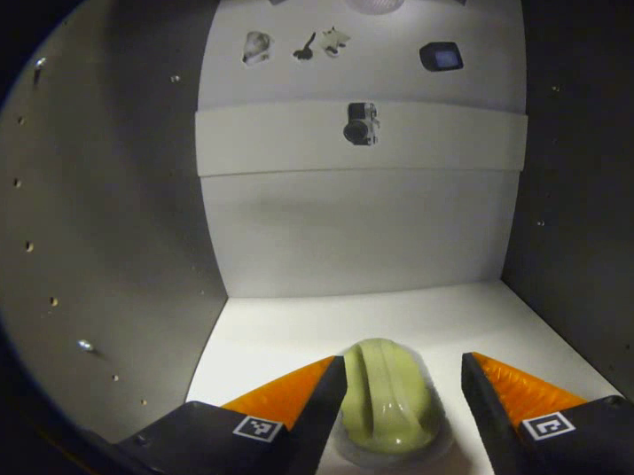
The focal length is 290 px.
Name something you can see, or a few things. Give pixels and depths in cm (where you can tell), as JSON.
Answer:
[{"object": "back panel", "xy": [358, 228], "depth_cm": 30.0}, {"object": "open cabinet", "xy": [101, 237]}]

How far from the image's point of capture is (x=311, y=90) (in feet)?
0.80

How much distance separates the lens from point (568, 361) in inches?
6.48

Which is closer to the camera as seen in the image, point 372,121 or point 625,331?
point 625,331

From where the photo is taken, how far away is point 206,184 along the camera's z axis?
0.29m

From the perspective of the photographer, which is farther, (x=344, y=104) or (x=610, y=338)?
(x=344, y=104)

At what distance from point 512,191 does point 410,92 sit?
0.18 m

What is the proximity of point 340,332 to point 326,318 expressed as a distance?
30 mm

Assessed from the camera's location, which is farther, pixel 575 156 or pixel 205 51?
pixel 205 51

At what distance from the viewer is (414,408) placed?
5.61 inches

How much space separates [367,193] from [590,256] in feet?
0.76

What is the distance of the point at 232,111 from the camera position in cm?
25.4

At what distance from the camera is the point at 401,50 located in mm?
216

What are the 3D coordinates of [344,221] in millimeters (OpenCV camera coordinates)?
(29, -20, 298)

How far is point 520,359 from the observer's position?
191 mm

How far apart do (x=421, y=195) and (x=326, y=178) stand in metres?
0.10

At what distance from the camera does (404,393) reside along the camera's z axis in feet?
0.50

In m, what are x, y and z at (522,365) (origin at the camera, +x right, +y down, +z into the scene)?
(0.174, 0.140, 0.183)
